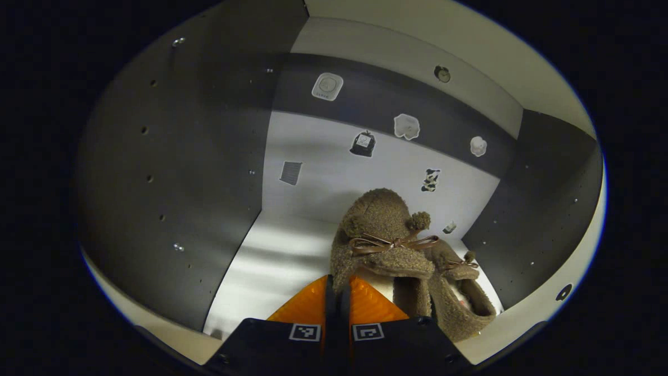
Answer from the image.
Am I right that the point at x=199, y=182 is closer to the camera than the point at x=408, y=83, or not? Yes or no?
yes
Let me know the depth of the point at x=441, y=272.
It's roughly 7.7 in from the lens.
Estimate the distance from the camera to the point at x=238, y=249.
About 9.8 in.
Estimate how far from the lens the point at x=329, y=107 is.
It's roughly 10.0 in from the lens.
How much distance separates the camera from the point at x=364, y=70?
Roughly 8.7 in.
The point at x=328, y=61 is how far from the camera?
It's roughly 8.3 in from the lens.
